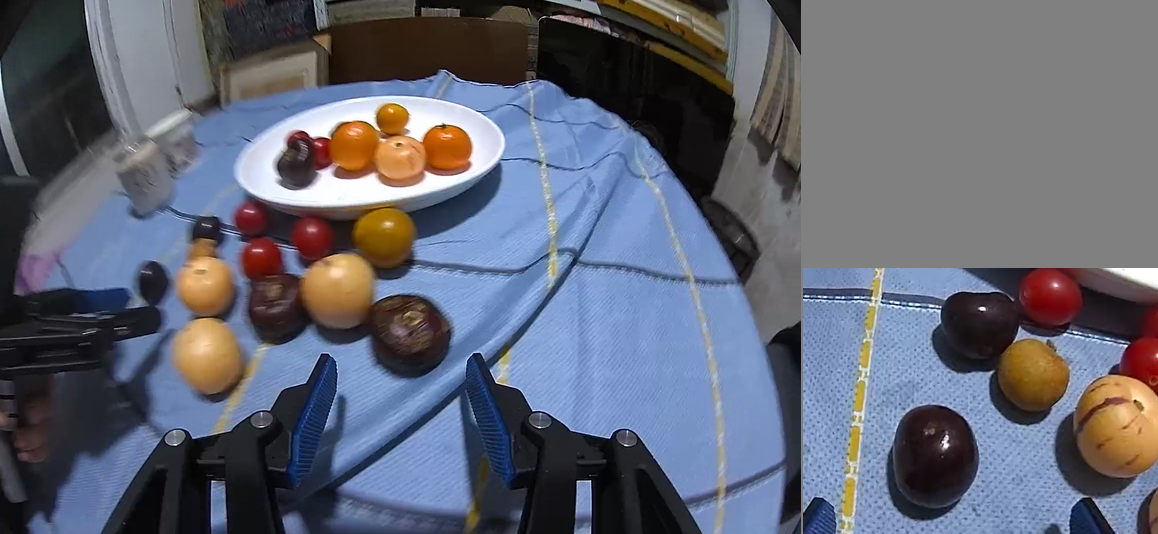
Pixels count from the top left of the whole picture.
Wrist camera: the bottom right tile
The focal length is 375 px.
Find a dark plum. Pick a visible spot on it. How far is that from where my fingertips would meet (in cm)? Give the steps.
Where the fingertips would meet: pixel (950, 506), depth ≈ 13.1 cm
Dark plum: pixel (936, 456), depth ≈ 11.0 cm
Ahead = object depth - fingertip depth = 11.0 - 13.1 = -2.1 cm
Right of the fingertips ≈ -0.4 cm
Down from the fingertips ≈ -2.1 cm
Distance = √(ahead² + right² + down²) = √((-2.1)² + (-0.4)² + (-2.1)²) = 3.0 cm
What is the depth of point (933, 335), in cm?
16.6
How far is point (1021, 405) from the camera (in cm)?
14.3
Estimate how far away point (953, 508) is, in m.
0.129
